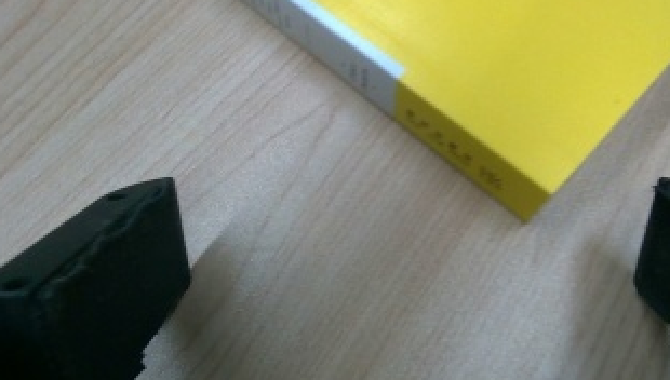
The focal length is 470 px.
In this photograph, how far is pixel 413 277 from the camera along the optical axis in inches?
3.76

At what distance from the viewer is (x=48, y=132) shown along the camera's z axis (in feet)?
0.38

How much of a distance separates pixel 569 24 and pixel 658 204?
40 millimetres

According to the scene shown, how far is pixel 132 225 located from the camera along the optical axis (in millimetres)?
71

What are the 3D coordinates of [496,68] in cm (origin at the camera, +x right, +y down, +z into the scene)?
(3.1, -2.3, 8.9)

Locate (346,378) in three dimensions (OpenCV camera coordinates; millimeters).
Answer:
(2, 36, 88)

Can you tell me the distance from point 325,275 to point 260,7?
0.07 m

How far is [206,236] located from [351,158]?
1.42 inches

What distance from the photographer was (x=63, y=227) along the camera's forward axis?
0.07m

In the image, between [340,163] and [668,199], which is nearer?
[668,199]

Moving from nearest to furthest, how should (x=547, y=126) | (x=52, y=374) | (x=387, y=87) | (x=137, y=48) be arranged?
(x=52, y=374) → (x=547, y=126) → (x=387, y=87) → (x=137, y=48)

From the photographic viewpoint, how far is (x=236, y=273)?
0.10 meters

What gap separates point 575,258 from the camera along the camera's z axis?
0.308 feet

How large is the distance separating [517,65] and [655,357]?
6.3cm

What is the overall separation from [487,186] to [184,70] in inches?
3.12

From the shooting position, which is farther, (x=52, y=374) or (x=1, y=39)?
(x=1, y=39)

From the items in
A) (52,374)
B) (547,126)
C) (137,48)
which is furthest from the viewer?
(137,48)

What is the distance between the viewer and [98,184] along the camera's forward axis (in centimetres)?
11.0

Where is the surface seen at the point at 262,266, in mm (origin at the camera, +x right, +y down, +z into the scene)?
(-15, 16, 99)

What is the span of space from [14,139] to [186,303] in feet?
0.20

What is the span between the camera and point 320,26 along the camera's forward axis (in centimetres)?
10.8

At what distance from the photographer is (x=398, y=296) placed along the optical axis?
9.4 cm
